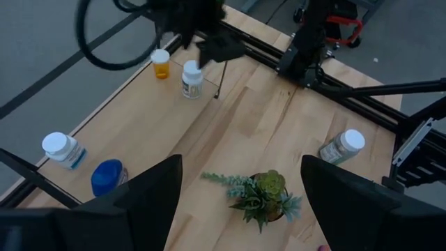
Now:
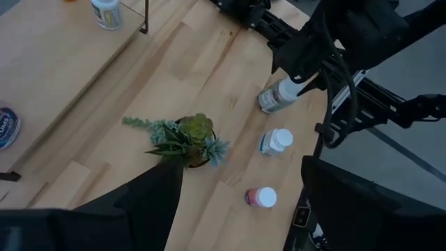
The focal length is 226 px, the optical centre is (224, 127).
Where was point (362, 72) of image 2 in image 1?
[428, 124]
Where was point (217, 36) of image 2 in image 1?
[277, 96]
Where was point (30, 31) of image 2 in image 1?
[136, 104]
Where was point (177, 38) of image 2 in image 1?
[243, 101]
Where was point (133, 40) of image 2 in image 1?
[208, 105]
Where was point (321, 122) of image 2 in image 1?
[387, 175]
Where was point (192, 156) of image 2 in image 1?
[271, 211]
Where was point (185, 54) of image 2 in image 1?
[251, 114]
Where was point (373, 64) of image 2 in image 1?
moved
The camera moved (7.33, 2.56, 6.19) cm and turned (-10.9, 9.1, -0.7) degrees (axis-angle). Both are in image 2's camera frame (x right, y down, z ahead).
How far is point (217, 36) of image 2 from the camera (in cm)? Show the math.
In image 1: (277, 96)
Lens distortion: small
Corrected for the turn = (277, 96) rotated by (10.9, -9.1, 0.7) degrees = (242, 52)
Disparity in x = 242 - 217 = 25 px
Pixels from centre = 242 - 224 = 18 px
Depth = (focal length · move right - pixels from centre · move ahead) / disparity = (226 · 7.33 - 18 · 6.19) / 25 = (1656.58 - 111.42) / 25 = 1545.16 / 25 = 61.8 cm
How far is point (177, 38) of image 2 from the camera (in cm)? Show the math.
In image 1: (243, 101)
Lens distortion: small
Corrected for the turn = (243, 101) rotated by (10.9, -9.1, 0.7) degrees = (208, 56)
Disparity in x = 208 - 177 = 31 px
Pixels from centre = 208 - 224 = -16 px
Depth = (focal length · move right - pixels from centre · move ahead) / disparity = (226 · 7.33 - (-16) · 6.19) / 31 = (1656.58 - (-99.04)) / 31 = 1755.62 / 31 = 56.6 cm
